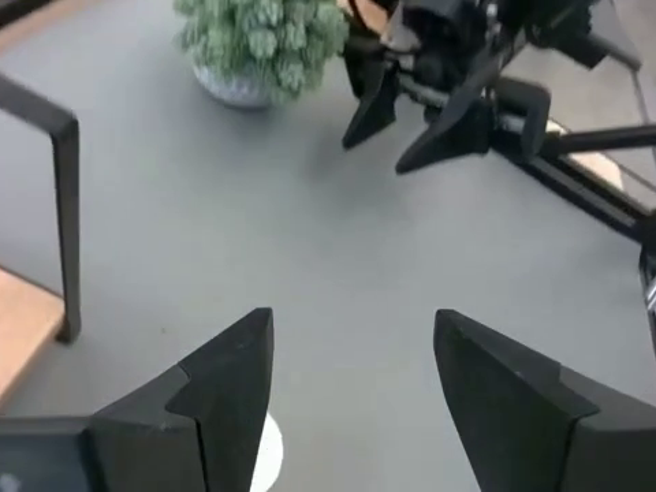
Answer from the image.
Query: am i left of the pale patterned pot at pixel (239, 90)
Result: No.
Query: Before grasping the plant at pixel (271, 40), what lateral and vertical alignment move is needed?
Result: Left: 4.4cm, up: 9.0cm.
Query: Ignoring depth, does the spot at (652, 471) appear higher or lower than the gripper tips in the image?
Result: Lower.
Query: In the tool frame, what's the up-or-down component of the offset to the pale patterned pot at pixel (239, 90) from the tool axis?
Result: Up: 5.4cm.
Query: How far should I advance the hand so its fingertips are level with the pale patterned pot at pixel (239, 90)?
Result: 32.0cm.
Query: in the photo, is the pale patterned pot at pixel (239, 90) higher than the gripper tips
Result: Yes.
